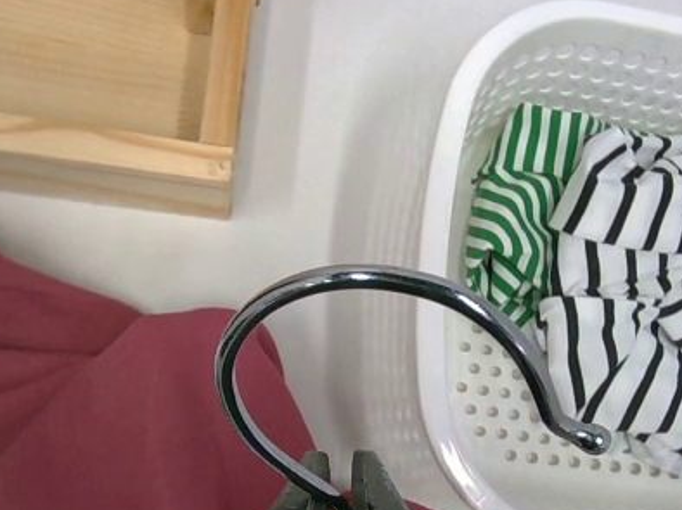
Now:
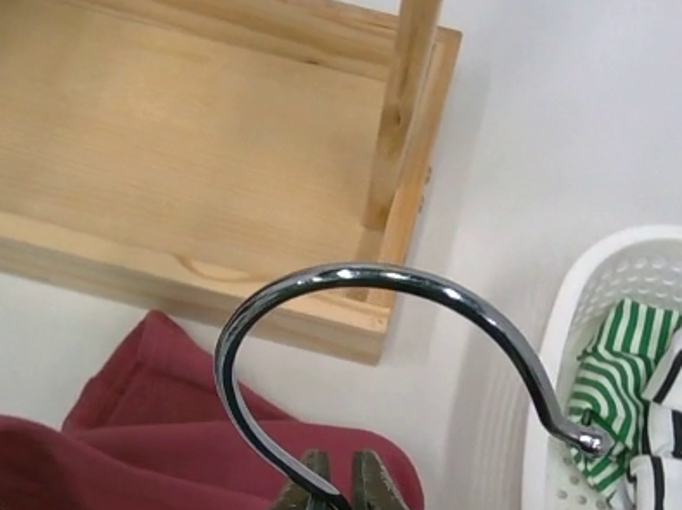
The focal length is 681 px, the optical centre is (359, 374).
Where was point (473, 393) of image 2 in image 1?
[353, 239]
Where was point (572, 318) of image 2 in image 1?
[464, 135]
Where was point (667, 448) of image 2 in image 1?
[580, 285]
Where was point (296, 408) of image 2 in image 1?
[138, 286]
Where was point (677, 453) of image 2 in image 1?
[592, 290]
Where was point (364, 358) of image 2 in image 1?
[209, 212]
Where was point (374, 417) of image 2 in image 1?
[237, 284]
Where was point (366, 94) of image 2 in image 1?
out of view
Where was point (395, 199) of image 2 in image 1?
out of view
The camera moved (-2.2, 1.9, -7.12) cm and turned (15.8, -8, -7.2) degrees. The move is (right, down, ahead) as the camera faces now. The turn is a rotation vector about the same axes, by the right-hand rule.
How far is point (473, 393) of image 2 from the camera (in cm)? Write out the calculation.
Match in image 1: (353, 239)
Lens distortion: small
Without the rotation = (353, 239) rotated by (-15.8, 8, 7.2) degrees = (453, 434)
Disparity in y = 434 − 393 = 41 px
Pixels from centre = 434 − 374 = 60 px
Depth = (focal length × move down − pixels from centre × move ahead) / disparity = (681 × 1.9 − 60 × (-7.12)) / 41 = (1293.9 − (-427.2)) / 41 = 1721.1 / 41 = 42.0 cm
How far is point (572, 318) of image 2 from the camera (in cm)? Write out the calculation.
Match in image 1: (464, 135)
Lens distortion: small
Without the rotation = (464, 135) rotated by (-15.8, 8, 7.2) degrees = (573, 348)
Disparity in y = 348 − 318 = 30 px
Pixels from centre = 348 − 374 = -26 px
Depth = (focal length × move down − pixels from centre × move ahead) / disparity = (681 × 1.9 − (-26) × (-7.12)) / 30 = (1293.9 − 185.12) / 30 = 1108.78 / 30 = 37.0 cm
